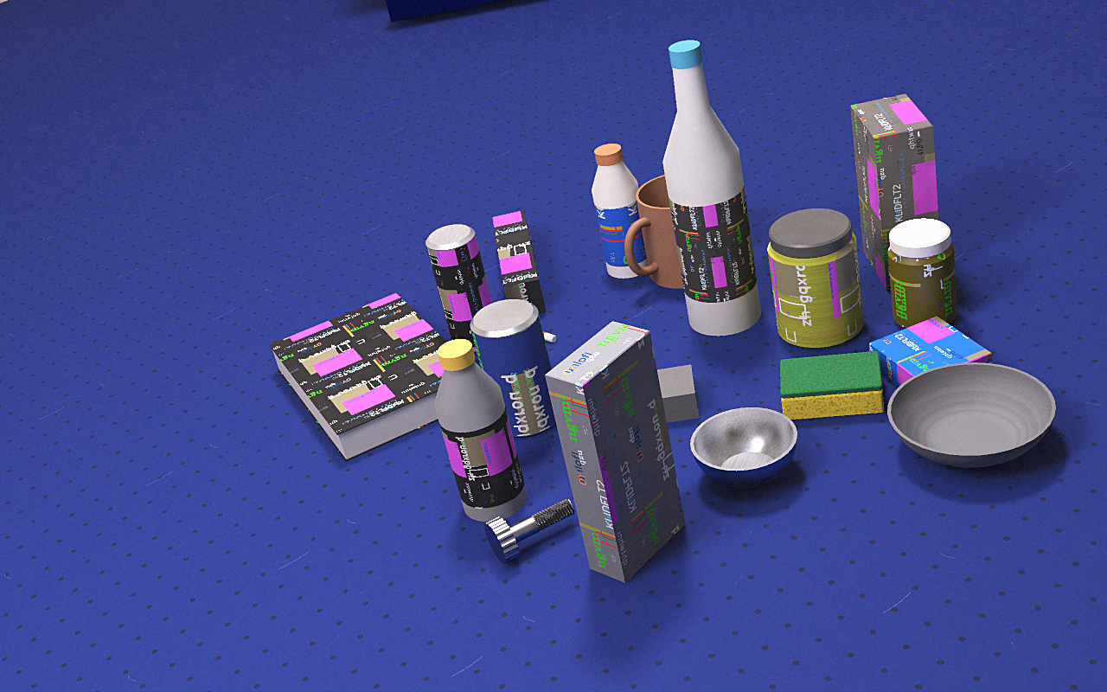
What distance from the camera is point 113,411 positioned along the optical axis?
1560 millimetres

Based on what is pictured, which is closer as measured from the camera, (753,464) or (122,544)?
(753,464)

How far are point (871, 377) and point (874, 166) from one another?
0.790 feet

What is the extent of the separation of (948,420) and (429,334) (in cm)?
55.3

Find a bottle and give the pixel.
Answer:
(708, 207)

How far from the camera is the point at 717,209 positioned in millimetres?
1375

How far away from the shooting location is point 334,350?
1.511m

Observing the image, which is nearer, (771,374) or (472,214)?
(771,374)

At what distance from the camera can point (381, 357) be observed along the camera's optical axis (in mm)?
1478

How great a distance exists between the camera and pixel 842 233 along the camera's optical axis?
1.337 metres

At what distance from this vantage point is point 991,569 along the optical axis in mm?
1082

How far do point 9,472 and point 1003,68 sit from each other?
135.2 centimetres

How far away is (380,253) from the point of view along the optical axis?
1775 millimetres

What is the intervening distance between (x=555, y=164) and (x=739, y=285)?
0.549 metres

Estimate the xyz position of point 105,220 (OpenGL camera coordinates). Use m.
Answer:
(-0.656, 0.184, -2.049)

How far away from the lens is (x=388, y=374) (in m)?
1.445

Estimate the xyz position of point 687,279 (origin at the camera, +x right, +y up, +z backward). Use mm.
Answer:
(137, 68, -1436)

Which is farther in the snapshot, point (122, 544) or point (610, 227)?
point (610, 227)
